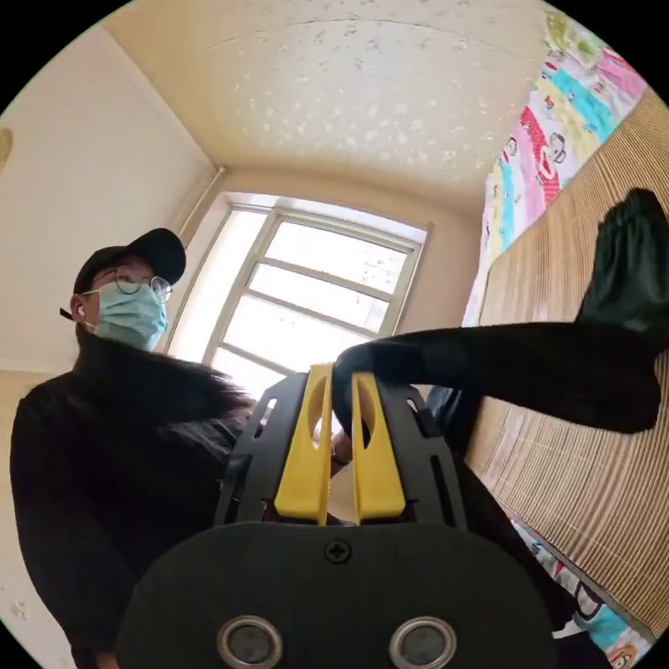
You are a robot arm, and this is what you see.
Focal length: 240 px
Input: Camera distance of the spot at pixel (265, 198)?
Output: 1896 mm
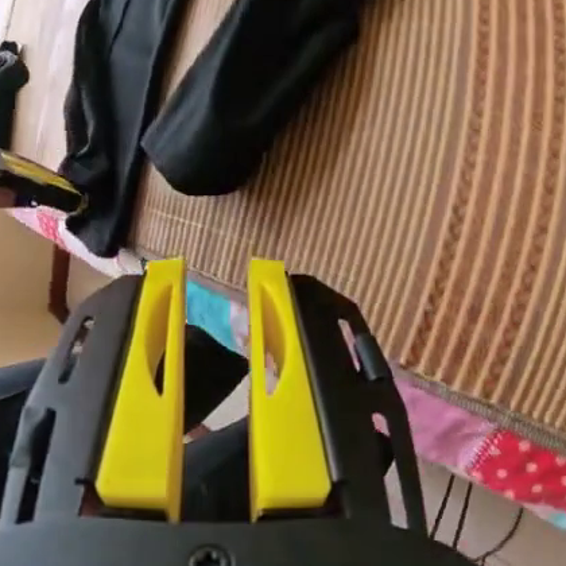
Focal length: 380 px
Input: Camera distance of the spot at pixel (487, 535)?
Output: 760 mm
